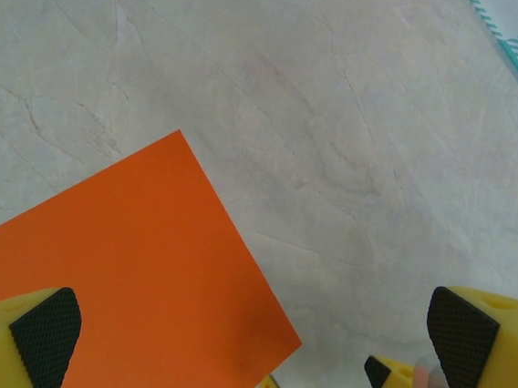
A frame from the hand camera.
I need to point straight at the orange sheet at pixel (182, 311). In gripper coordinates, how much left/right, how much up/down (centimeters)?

4.7 left and 12.7 down

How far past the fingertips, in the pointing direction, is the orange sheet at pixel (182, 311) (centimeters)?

11.4

